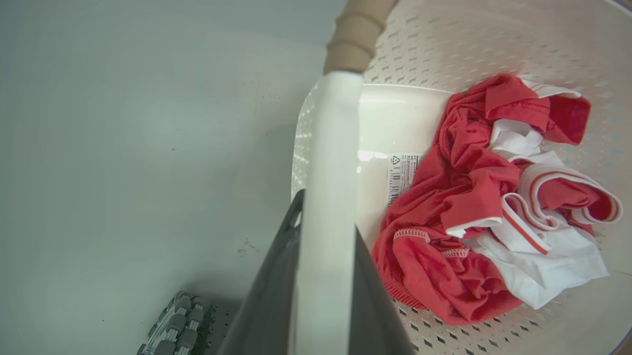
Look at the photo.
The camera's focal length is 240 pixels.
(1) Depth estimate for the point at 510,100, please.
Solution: 0.181 meters
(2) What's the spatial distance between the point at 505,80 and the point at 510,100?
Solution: 0.020 meters
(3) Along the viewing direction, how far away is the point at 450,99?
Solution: 0.214 meters
